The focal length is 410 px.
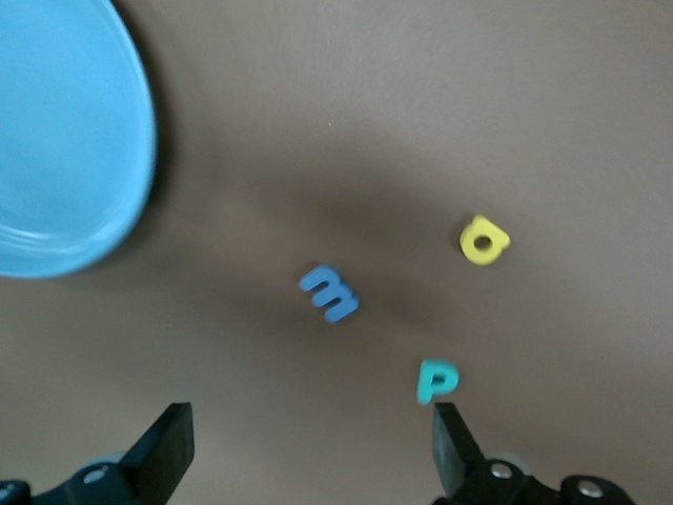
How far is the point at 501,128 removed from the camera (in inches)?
8.90

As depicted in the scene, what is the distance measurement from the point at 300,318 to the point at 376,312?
52 mm

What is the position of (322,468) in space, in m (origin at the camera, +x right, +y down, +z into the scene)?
(-0.014, 0.169, 0.324)

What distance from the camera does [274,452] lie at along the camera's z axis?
0.322 meters

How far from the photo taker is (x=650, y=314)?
0.257 m

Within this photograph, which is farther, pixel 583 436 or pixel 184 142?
pixel 583 436

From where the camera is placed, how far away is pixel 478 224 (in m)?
0.241

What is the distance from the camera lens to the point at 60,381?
31.3 cm

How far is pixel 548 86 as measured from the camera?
8.54 inches

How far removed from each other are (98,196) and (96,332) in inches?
4.30

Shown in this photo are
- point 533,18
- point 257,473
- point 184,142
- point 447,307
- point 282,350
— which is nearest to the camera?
point 533,18

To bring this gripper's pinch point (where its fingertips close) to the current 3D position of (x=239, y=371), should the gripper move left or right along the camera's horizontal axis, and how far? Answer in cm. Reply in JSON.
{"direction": "left", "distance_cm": 6.3}

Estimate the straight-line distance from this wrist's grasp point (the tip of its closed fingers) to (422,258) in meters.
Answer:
0.126

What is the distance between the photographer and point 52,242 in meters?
0.253

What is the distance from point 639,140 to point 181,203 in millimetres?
269

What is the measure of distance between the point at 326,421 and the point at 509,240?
0.185 m

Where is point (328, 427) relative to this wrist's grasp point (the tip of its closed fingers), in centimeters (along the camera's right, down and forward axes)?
(0.2, 6.7, 14.4)

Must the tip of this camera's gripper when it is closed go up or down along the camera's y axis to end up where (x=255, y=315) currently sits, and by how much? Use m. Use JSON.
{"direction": "up", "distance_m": 0.023}

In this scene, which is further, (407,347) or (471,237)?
(407,347)

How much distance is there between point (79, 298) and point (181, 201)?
0.362 ft

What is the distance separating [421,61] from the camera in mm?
218

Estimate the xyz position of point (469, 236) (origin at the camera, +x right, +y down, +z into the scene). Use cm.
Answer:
(7.7, -1.2, 24.3)

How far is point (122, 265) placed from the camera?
0.899 ft

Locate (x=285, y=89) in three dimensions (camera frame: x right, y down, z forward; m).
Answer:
(-0.030, -0.094, 0.228)

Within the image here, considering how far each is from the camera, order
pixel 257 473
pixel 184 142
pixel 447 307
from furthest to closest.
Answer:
pixel 257 473 > pixel 447 307 > pixel 184 142

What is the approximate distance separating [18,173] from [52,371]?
155 mm

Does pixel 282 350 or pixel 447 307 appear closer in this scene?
pixel 447 307
